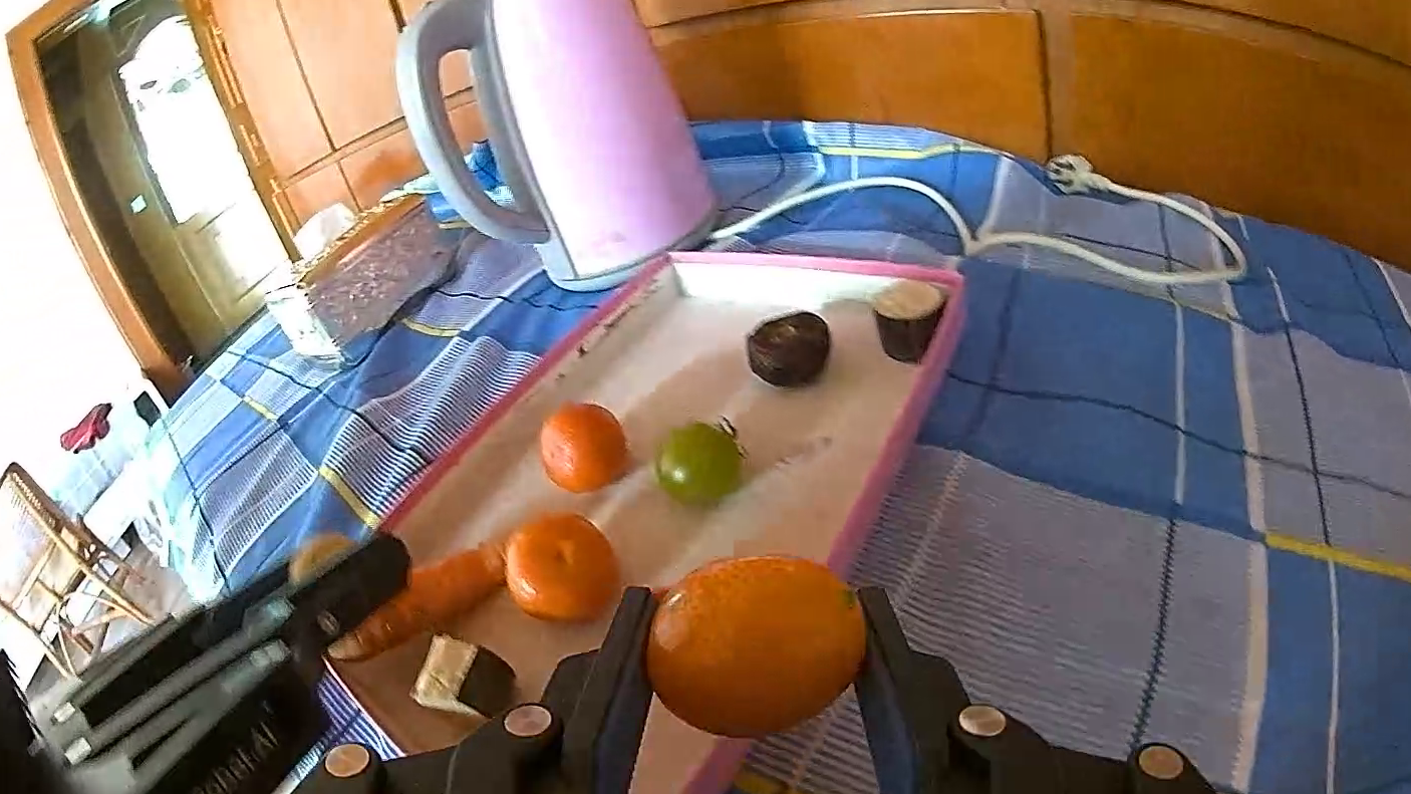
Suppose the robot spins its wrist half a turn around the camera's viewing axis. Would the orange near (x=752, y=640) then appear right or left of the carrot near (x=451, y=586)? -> left
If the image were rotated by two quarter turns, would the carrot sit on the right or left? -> right
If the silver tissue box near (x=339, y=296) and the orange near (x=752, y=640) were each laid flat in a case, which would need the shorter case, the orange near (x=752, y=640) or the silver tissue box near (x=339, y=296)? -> the orange
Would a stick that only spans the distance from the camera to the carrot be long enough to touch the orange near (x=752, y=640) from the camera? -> yes
